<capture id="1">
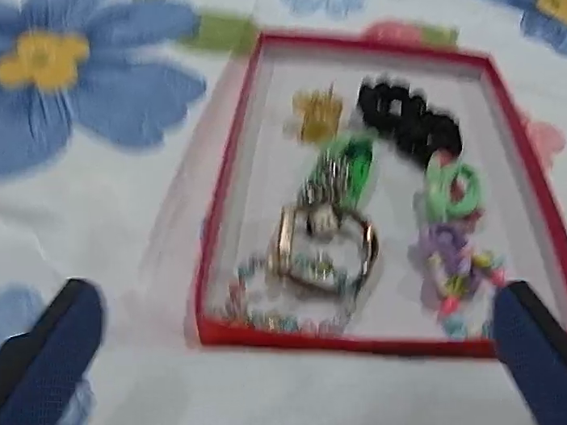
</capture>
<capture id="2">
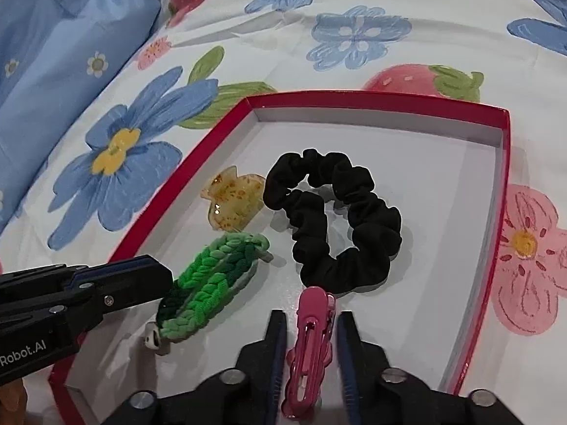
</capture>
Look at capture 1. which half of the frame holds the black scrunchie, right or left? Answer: Right.
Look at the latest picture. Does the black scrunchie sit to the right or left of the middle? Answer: Right.
